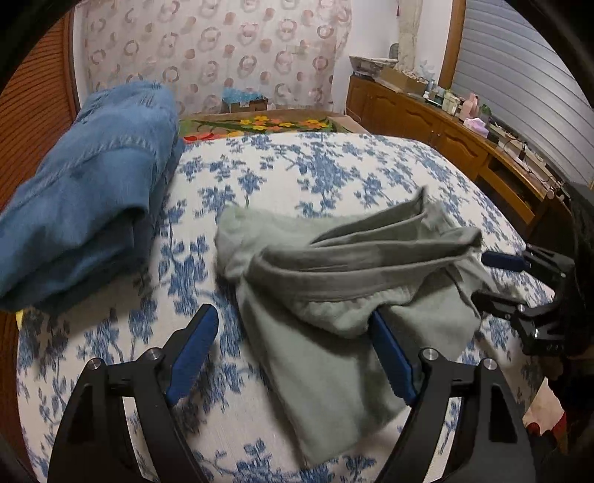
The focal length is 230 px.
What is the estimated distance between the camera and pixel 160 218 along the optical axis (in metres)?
0.19

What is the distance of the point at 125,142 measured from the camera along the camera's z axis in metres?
0.10

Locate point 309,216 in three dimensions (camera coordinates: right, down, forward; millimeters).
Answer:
(16, -30, 201)

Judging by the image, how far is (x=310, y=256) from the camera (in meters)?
0.11

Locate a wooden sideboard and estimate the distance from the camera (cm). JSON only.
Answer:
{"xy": [427, 123], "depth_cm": 111.9}

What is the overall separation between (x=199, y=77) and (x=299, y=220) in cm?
184.9

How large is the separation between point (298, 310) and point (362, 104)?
2.10 metres

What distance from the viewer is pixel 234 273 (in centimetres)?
13.1

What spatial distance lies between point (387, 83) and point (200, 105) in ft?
4.86

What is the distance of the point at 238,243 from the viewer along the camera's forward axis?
5.39 inches

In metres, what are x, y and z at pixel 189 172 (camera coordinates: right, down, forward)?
(-0.116, -0.090, 0.236)

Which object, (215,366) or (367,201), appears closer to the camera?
(215,366)

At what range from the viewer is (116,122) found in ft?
0.34

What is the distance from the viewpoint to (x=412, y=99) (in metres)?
1.16

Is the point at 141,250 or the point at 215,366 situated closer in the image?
the point at 215,366

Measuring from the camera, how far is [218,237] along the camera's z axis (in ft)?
0.47

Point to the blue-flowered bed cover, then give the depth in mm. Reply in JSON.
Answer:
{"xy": [316, 171], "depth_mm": 253}

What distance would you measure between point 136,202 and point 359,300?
12.6 centimetres

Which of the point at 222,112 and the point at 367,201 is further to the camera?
the point at 222,112
